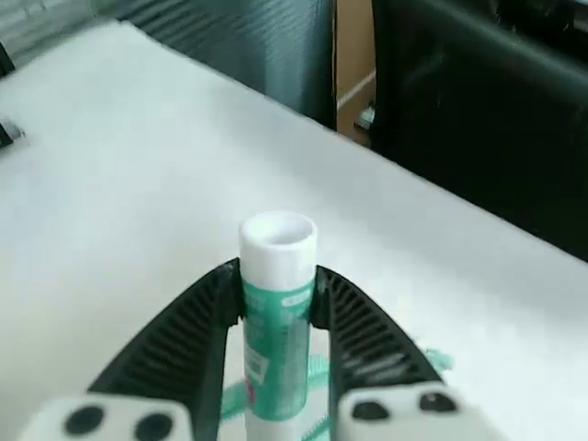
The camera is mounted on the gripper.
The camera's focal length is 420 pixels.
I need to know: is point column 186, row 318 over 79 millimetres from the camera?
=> yes
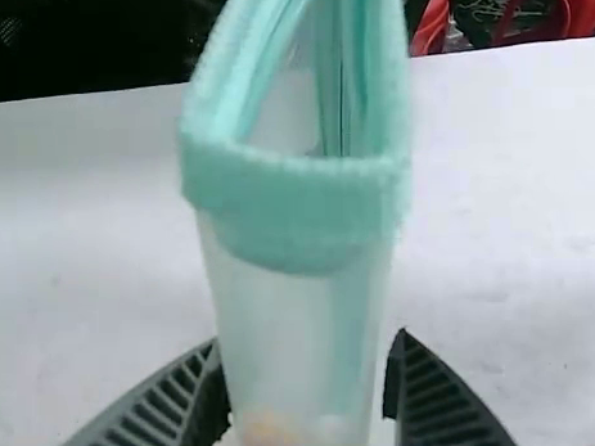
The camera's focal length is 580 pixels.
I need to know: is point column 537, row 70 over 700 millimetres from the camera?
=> no
